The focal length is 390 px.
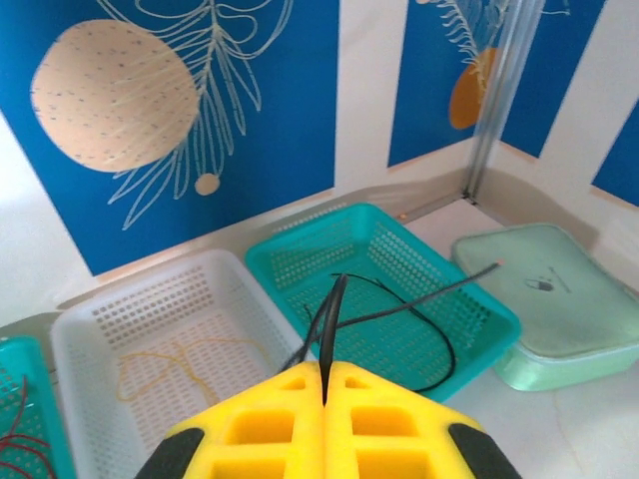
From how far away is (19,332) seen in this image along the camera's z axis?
536mm

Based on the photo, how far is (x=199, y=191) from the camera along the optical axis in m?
0.572

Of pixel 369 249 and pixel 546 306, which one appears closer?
pixel 546 306

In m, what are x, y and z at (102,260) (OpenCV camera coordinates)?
(-0.306, 0.031, 0.548)

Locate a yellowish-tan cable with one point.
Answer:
(170, 364)

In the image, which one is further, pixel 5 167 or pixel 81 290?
pixel 81 290

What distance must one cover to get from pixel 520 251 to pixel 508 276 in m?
0.065

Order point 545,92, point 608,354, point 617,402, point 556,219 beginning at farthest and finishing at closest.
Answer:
point 556,219
point 545,92
point 617,402
point 608,354

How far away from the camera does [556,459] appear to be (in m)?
0.491

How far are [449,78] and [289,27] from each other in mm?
358

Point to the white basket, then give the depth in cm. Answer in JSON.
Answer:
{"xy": [100, 329], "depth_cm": 56.4}

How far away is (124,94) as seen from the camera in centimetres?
44.5

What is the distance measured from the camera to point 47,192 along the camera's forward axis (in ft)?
1.503

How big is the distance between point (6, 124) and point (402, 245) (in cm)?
55.1

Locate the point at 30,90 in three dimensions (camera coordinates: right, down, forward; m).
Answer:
(-0.295, -0.152, 0.396)

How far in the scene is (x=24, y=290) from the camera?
0.509 m

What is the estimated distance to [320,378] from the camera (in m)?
0.083

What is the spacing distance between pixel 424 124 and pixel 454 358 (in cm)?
43.8

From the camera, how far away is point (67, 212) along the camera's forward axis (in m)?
0.484

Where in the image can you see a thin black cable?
(332, 309)
